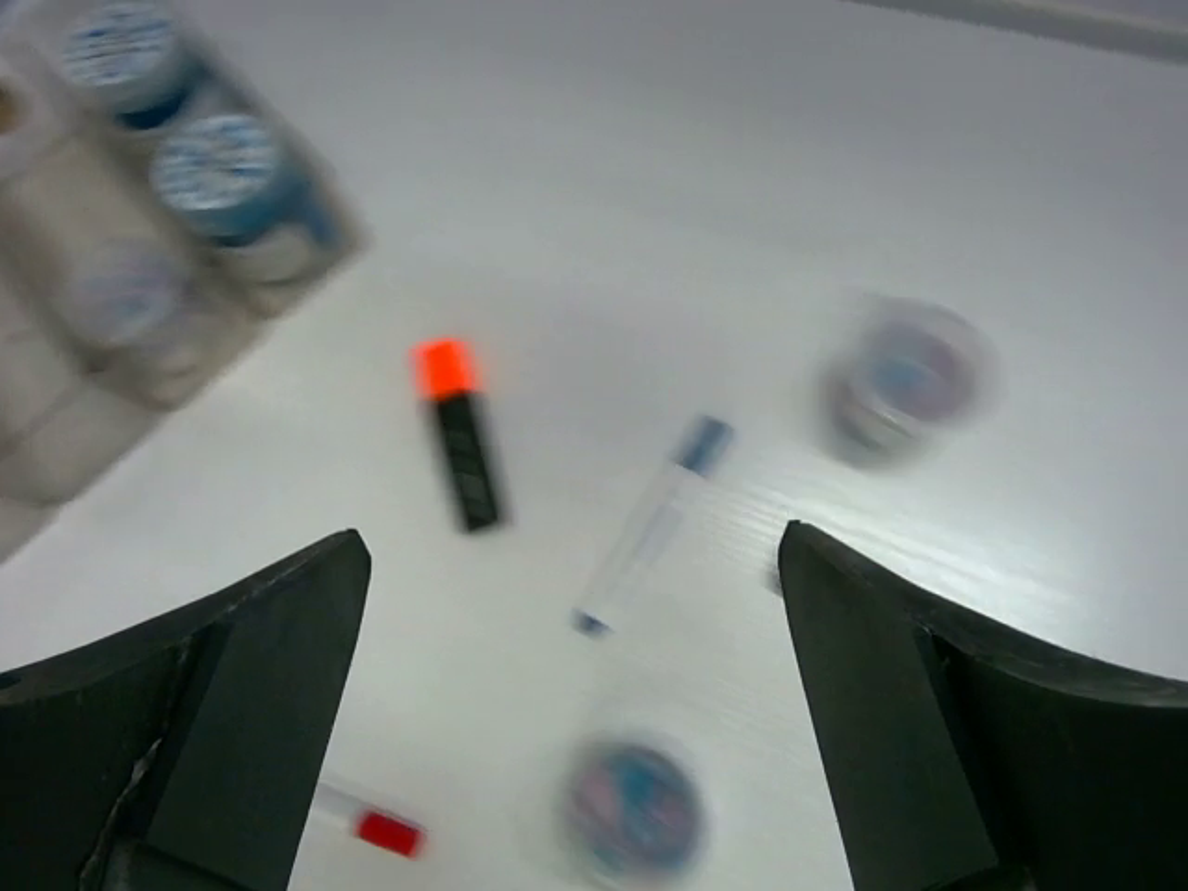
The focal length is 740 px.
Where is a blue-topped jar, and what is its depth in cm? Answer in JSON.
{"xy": [225, 175], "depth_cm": 36.6}
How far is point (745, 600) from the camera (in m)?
0.349
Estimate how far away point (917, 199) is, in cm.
40.2
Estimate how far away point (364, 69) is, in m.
0.472
